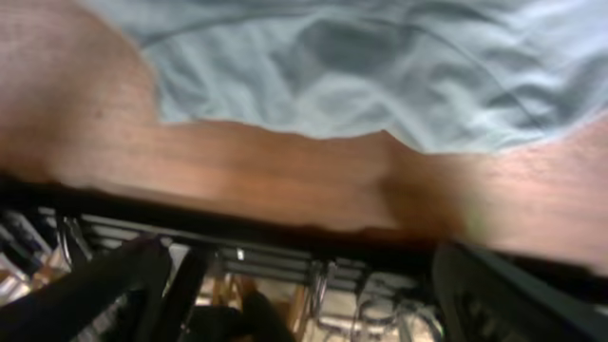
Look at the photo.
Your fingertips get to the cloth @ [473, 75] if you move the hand 8 cm to the right, 5 cm up and 8 cm forward.
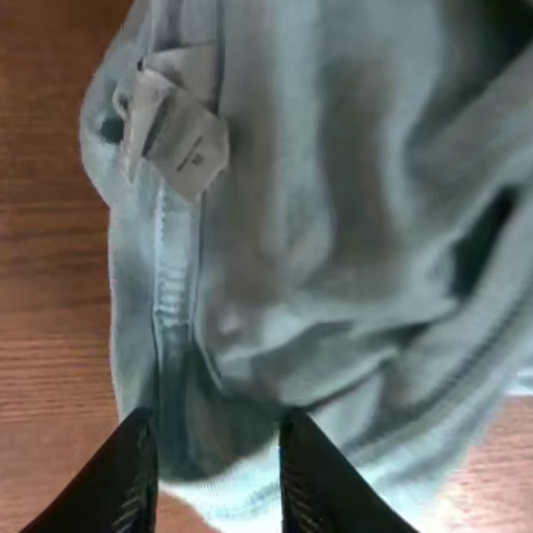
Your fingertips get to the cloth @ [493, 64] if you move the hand 6 cm to the right, 6 cm up and 4 cm forward.
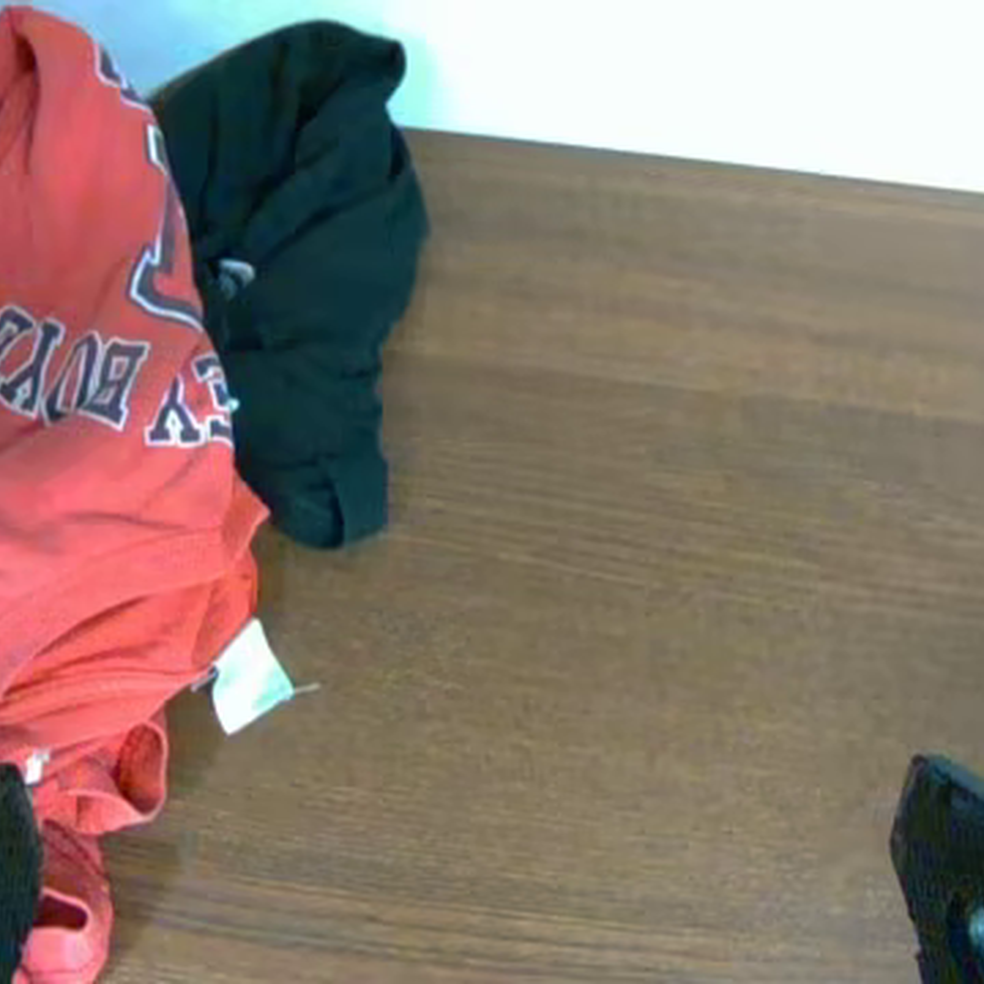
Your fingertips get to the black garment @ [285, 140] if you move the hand 9 cm to the left, 4 cm up and 39 cm forward.
